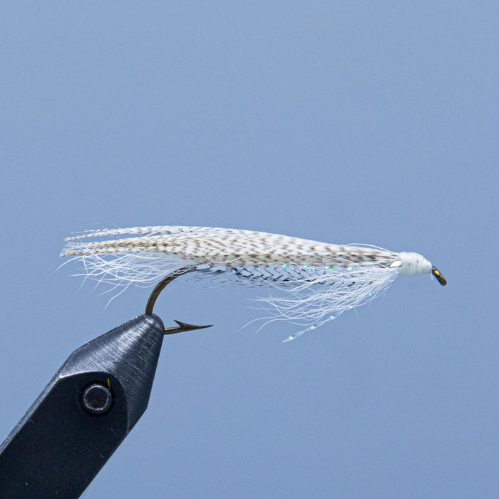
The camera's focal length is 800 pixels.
Operator: gripper aperture needed for the fishing fly at x=246, y=263, in mm?
Robot: 15 millimetres
Operator: In this picture, how far from the camera is the fishing fly at x=246, y=263, in mm?
Robot: 129 millimetres
Operator: Along the viewing direction, how far away is the silver screw at x=97, y=398, in mm?
Robot: 107 millimetres
Operator: Let me know the depth of the white thread head at x=413, y=264. [mm]
Robot: 132 millimetres
